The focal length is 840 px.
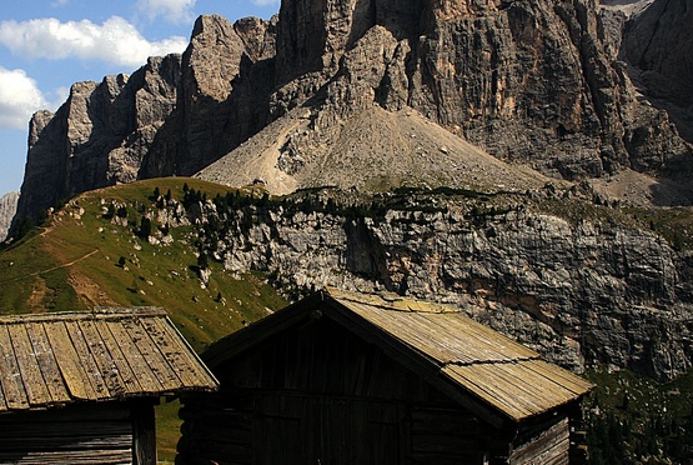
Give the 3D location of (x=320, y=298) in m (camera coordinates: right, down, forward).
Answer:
(-0.53, 1.29, 16.53)

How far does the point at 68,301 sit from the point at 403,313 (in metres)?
64.3

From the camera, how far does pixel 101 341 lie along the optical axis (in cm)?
1538

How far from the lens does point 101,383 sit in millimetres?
14124

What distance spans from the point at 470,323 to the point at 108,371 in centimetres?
1160

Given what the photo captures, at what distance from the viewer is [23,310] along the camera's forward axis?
70825mm

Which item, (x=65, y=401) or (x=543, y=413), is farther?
(x=543, y=413)

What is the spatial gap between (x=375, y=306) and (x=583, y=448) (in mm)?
6282

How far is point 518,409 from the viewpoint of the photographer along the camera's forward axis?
15050mm

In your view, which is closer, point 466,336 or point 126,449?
point 126,449

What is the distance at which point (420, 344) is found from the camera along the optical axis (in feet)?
52.7

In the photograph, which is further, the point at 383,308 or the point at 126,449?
the point at 383,308

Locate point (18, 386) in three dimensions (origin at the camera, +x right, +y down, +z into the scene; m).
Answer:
(-5.44, 2.57, 13.59)

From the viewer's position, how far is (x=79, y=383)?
551 inches

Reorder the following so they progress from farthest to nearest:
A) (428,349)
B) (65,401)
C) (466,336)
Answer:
(466,336) > (428,349) > (65,401)

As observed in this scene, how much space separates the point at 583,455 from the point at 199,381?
9818 mm

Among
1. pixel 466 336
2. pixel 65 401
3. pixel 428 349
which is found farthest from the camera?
pixel 466 336

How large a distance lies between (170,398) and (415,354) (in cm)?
443

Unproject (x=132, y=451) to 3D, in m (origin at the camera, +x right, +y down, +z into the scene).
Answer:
(-3.72, 3.82, 14.48)

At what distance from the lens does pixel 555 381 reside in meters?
19.2

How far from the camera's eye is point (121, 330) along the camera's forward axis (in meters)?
15.9

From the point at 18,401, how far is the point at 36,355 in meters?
1.35

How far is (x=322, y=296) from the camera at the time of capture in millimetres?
16470
